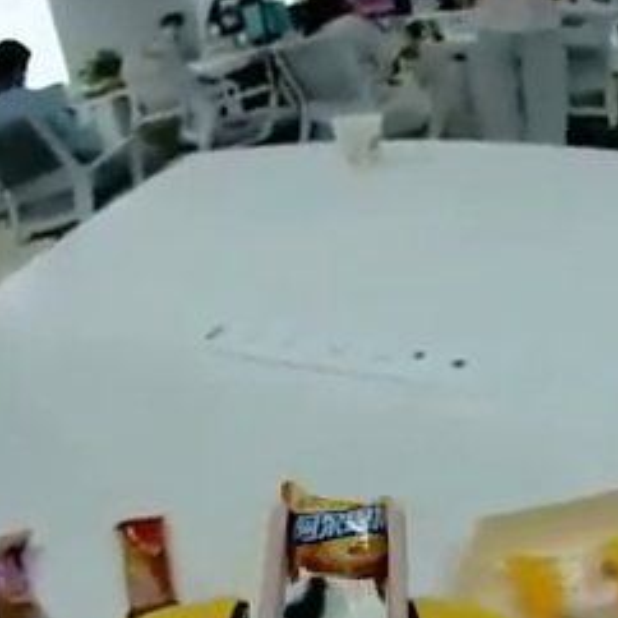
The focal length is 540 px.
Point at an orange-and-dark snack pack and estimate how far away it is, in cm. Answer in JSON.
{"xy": [335, 535], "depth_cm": 12.5}
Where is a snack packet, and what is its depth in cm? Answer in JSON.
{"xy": [598, 588], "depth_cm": 22.6}
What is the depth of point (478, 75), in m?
2.026
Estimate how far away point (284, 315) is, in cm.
51.1
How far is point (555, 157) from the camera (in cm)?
74.8
